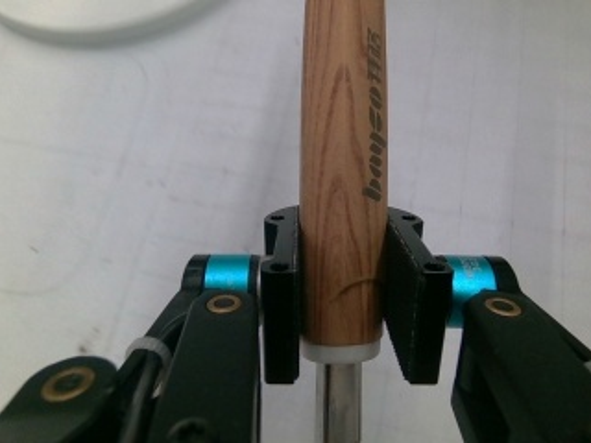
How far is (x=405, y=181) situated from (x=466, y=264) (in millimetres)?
131

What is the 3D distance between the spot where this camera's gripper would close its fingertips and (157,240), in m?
0.118

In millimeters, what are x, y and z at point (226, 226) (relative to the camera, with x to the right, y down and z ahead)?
(-34, 2, 201)

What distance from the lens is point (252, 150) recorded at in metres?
0.213

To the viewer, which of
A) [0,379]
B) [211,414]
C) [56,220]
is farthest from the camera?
[56,220]

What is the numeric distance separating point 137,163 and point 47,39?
105mm

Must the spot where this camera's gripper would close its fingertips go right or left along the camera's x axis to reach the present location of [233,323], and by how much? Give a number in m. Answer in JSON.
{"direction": "left", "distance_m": 0.022}

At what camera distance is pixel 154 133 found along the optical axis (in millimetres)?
220

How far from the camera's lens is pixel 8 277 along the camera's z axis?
0.198 meters

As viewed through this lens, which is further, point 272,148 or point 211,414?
point 272,148

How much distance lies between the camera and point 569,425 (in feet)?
0.158

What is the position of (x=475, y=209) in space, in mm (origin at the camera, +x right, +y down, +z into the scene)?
(89, -6, 197)

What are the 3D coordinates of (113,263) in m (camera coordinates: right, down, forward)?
(-0.089, 0.020, 0.198)

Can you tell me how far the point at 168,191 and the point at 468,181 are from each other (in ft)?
0.502

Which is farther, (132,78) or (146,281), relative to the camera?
(132,78)

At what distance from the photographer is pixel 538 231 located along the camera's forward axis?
19.1cm

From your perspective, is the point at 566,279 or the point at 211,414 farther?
the point at 566,279

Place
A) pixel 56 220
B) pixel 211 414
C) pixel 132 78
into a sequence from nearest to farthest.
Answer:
pixel 211 414 < pixel 56 220 < pixel 132 78

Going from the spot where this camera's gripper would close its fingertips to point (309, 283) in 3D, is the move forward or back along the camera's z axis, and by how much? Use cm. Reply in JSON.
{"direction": "back", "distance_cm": 3.3}

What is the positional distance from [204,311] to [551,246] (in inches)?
7.16

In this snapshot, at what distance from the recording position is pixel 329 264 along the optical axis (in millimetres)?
78

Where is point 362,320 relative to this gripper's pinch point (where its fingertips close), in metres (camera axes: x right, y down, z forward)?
(0.002, 0.012, -0.035)

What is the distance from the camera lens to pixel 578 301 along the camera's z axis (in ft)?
0.591

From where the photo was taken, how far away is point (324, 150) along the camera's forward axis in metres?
0.081

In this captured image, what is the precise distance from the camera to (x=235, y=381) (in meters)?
0.055

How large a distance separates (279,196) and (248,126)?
4.5 cm

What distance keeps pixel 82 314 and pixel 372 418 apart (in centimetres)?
14.1
